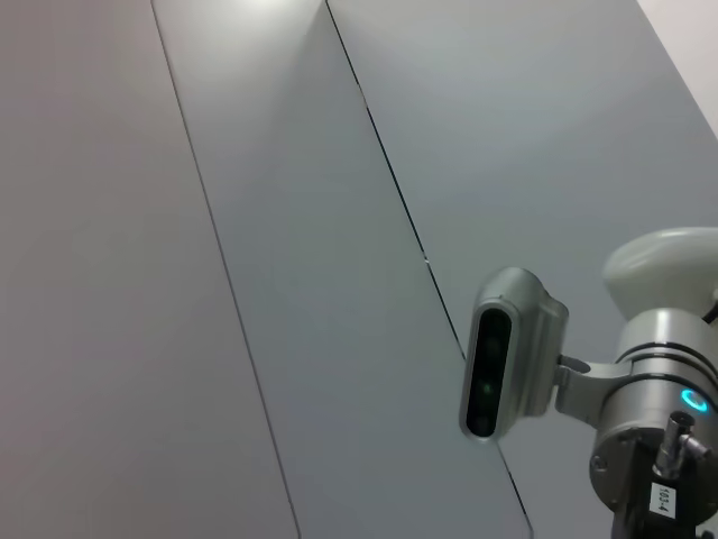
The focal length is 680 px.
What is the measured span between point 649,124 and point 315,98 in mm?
453

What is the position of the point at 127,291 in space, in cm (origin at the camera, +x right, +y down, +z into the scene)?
(-19.0, 1.6, 58.2)

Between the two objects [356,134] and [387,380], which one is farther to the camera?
[356,134]

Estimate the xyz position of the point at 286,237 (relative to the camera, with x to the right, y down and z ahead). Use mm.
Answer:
(-76, -41, 800)

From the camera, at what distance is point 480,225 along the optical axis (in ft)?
3.226

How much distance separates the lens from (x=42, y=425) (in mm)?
473

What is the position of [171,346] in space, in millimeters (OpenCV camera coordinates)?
(-156, 64, 592)

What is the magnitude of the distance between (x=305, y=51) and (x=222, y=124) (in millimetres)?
306

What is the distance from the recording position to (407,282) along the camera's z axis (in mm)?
976

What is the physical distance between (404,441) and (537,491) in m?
0.237

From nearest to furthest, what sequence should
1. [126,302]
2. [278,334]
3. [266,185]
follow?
[126,302], [278,334], [266,185]

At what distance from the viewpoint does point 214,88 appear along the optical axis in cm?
81.9

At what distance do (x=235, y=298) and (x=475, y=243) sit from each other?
1.407ft

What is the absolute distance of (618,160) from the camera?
86.6 centimetres

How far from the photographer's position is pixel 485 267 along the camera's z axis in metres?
0.975

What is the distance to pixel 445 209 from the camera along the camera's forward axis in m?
1.020

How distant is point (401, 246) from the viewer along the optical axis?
1.010 metres

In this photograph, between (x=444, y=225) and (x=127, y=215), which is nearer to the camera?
(x=127, y=215)

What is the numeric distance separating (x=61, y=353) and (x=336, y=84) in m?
0.698

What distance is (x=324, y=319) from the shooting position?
785mm

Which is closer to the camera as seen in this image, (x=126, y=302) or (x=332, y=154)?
(x=126, y=302)

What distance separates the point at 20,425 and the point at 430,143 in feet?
2.421

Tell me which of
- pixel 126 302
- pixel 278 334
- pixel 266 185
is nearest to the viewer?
pixel 126 302
